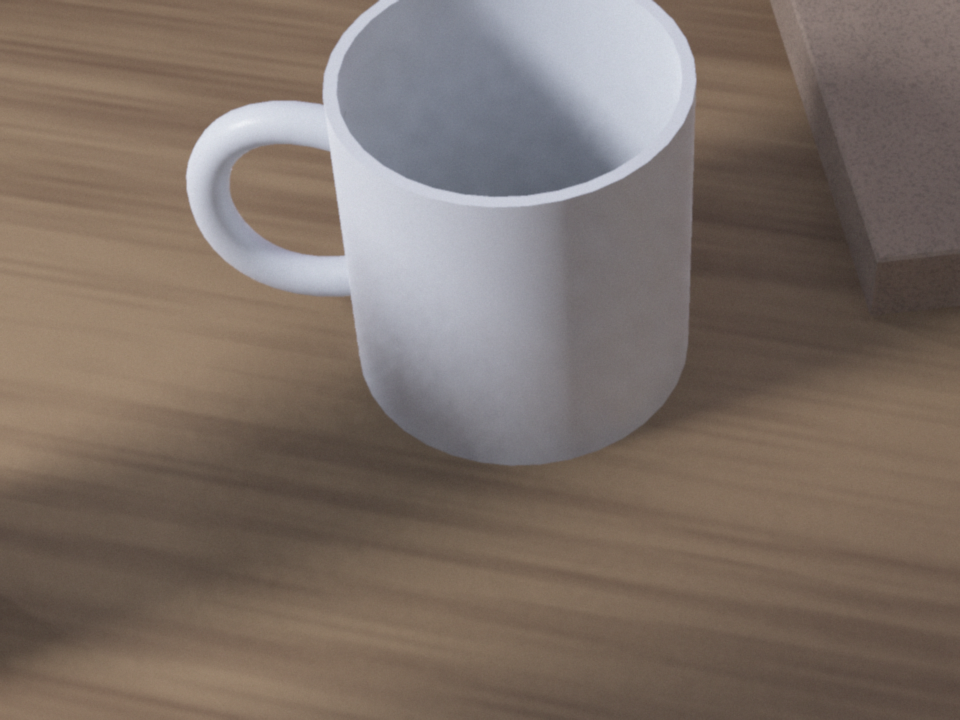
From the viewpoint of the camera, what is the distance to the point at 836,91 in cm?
55.4

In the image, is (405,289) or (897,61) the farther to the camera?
(897,61)

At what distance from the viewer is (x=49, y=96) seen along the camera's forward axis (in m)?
0.601

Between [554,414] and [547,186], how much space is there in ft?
0.254

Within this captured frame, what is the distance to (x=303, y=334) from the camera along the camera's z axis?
53.4 centimetres

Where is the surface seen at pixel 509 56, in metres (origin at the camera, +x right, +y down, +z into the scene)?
(0.007, -0.073, 0.511)

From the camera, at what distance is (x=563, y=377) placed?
480 millimetres

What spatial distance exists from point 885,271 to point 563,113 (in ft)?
0.288

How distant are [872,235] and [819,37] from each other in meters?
0.076

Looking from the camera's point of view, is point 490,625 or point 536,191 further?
point 536,191

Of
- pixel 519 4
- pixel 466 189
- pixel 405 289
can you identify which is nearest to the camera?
pixel 405 289

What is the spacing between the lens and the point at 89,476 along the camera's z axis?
1.663 ft

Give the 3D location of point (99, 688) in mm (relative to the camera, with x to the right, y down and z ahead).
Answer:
(-84, 72, 466)

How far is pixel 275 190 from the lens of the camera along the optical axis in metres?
0.570

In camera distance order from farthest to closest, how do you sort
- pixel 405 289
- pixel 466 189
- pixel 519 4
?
pixel 466 189
pixel 519 4
pixel 405 289

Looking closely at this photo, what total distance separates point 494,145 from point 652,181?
88mm

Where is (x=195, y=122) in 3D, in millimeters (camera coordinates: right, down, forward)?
(-79, -66, 590)

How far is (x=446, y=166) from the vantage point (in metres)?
0.532

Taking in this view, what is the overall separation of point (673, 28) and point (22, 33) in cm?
23.1

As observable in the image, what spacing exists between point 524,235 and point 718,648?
3.98 inches

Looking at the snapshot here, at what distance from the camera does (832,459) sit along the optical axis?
0.498 meters

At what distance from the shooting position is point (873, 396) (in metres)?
0.511
